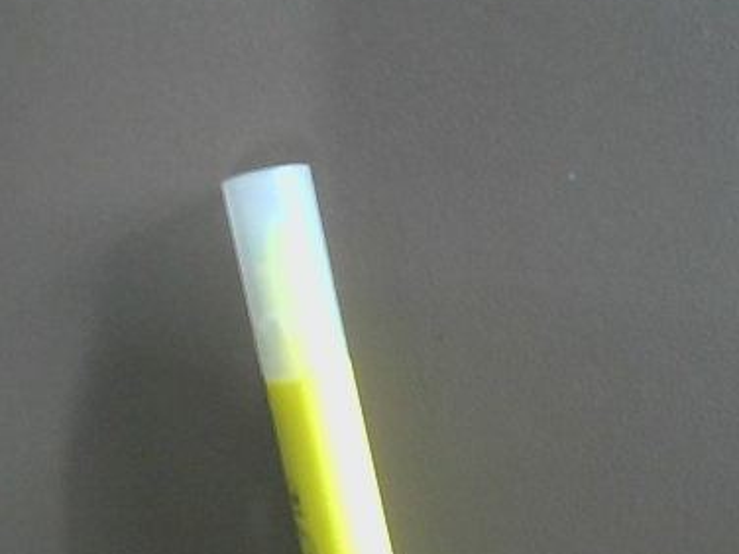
Guess how far point column 360, row 429 is from the lens. Give it in mm. Tell me briefly.
Close to 160 millimeters.
Give me the depth of point column 136, row 384. Give it in mm. Tell me briefly.
I'd say 169 millimeters.
Camera-to-point column 319, row 207 range? Give it in mm. Tell me briefly.
It's 167 millimeters away.
How far off is point column 635, row 433 from whoever took this picture? Give it in mm. Tell me briefly.
Roughly 169 millimeters from the viewpoint.
how far away is point column 360, row 429 from point column 411, row 142
Give it in mm. Tell me briefly.
Roughly 53 millimeters in a straight line.
What's the z-distance of point column 63, row 464 from the camera? Give it in mm. Tell me briefly.
Point column 63, row 464 sits about 169 millimeters away.
